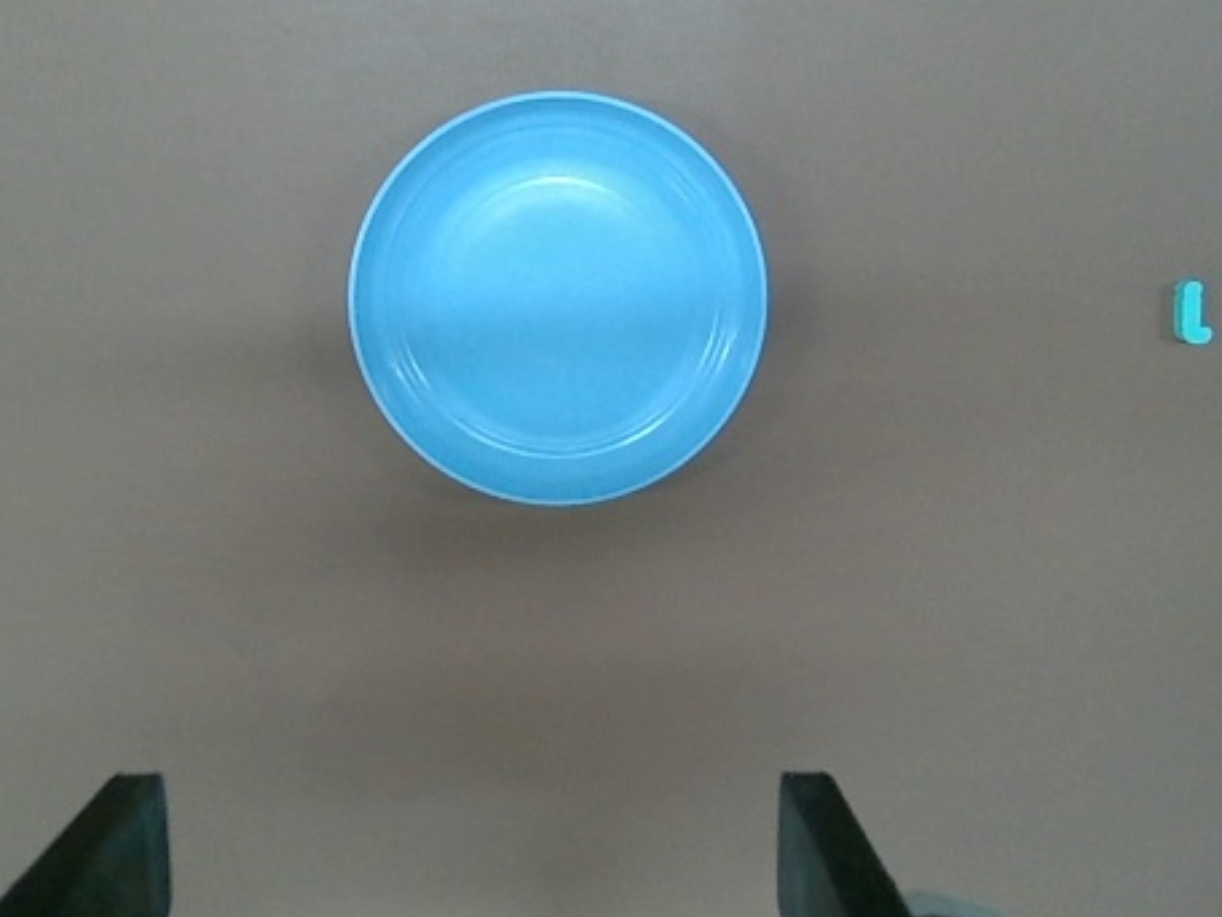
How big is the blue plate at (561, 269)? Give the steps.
True size ≈ 19.6 cm
Opposite edges: (349, 297), (765, 297)
Size in pixels = 765 - 349 = 416 px
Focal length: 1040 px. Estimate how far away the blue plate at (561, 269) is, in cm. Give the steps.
Depth = focal length · true size / size in pixels = 1040 · 19.6 / 416 = 49.0 cm
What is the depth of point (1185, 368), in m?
0.523
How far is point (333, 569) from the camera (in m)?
0.546
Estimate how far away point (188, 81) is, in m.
0.484
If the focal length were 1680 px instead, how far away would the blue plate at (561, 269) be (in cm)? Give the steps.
Depth = focal length · true size / size in pixels = 1680 · 19.6 / 416 = 79.2 cm
